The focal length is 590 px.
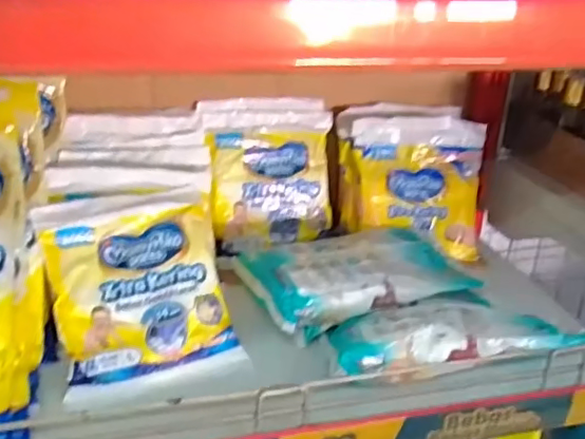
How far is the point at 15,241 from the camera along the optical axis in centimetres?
47.5

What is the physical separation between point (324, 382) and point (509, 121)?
0.450 metres

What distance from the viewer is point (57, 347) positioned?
20.09 inches

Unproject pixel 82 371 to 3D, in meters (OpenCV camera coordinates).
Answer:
(-0.165, 0.120, 0.464)

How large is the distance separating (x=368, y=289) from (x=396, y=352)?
0.250 ft

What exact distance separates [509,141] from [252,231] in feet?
1.108

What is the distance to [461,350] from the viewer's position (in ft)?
1.485

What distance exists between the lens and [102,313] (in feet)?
1.602

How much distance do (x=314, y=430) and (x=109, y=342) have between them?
0.178m

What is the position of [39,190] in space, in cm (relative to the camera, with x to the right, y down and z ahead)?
(-21.8, -2.5, 50.9)

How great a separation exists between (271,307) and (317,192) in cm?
20.0

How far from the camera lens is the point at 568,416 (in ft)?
1.626

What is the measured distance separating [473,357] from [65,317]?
1.074 ft

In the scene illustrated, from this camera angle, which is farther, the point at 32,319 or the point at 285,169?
the point at 285,169

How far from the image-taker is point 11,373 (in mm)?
426

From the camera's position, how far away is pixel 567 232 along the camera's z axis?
614 mm

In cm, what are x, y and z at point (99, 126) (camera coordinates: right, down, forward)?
(-19.7, -9.6, 60.4)

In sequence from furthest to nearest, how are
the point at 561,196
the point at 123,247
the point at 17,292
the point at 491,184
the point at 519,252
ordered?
the point at 519,252, the point at 491,184, the point at 561,196, the point at 123,247, the point at 17,292

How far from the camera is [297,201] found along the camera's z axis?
0.674 meters

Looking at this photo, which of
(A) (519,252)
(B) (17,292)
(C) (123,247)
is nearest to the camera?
(B) (17,292)

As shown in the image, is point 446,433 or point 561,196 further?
point 561,196

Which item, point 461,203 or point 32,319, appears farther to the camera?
point 461,203

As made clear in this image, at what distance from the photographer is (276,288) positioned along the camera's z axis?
51.9 centimetres
